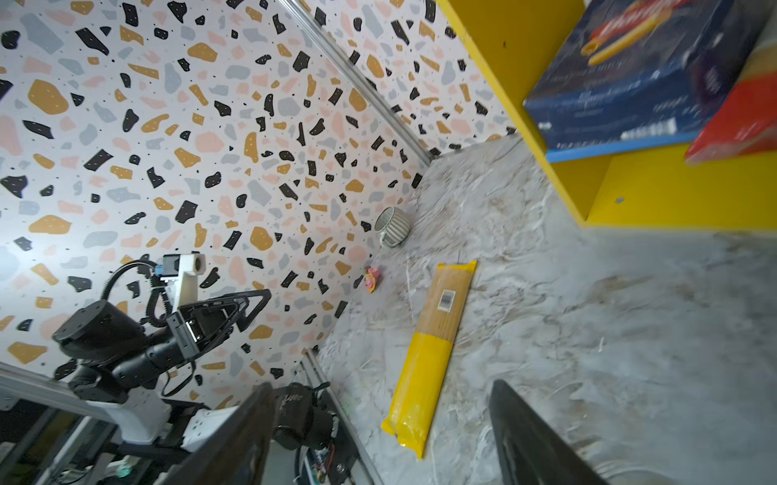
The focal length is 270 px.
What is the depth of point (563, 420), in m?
0.302
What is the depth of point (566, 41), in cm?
31.3
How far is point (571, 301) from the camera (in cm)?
36.4
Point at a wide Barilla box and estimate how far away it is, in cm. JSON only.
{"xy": [637, 79], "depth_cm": 21.6}
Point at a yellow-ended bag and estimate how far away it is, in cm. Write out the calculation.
Pixel: (414, 403)
Opposite edges: (408, 349), (448, 360)
Size in pixels = √((448 - 408)² + (360 - 349)²) = 41 px
True size ≈ 7.1 cm
Depth = focal length × true size / size in pixels = 270 × 7.1 / 41 = 46.8 cm
